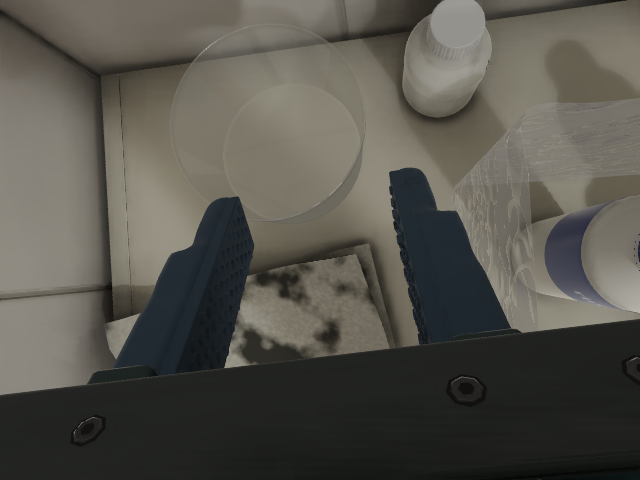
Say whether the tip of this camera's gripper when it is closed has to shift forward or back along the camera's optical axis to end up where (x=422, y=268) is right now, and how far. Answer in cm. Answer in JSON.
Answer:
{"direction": "back", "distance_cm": 5.2}

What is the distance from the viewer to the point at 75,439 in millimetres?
62

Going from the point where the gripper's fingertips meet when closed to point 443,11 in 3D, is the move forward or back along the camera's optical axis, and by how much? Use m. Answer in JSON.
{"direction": "forward", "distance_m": 0.104}

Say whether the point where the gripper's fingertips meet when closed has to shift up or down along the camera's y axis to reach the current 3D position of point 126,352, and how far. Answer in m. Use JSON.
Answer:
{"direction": "down", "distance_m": 0.033}

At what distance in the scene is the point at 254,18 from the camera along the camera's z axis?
1.057 ft

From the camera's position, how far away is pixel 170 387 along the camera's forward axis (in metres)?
0.067

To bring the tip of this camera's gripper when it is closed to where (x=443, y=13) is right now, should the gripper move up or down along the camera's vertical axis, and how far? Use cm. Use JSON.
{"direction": "up", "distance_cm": 11.4}

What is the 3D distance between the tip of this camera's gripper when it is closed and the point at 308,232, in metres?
0.199

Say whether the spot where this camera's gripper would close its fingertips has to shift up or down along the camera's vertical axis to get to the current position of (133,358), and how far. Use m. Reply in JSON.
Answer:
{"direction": "down", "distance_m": 0.033}

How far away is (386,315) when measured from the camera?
0.326 m

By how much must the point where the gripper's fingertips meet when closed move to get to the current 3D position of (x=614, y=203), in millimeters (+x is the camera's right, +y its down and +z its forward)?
(131, -6, 55)

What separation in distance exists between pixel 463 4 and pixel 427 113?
0.289 ft

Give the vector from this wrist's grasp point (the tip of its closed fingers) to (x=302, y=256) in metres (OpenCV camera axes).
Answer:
(-0.013, 0.022, 0.199)

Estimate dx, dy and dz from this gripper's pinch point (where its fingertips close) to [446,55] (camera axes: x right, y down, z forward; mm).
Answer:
(72, -95, 113)

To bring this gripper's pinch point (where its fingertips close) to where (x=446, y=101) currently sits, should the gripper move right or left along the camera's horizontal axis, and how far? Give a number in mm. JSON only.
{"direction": "right", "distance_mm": 83}

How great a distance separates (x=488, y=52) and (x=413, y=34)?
4.6cm

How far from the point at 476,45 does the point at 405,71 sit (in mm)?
53

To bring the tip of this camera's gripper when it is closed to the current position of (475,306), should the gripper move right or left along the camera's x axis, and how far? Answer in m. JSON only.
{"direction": "right", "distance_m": 0.029}

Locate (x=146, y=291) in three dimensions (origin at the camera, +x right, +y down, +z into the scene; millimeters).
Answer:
(-136, 40, 366)

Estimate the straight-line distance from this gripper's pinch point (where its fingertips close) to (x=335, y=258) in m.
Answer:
0.176
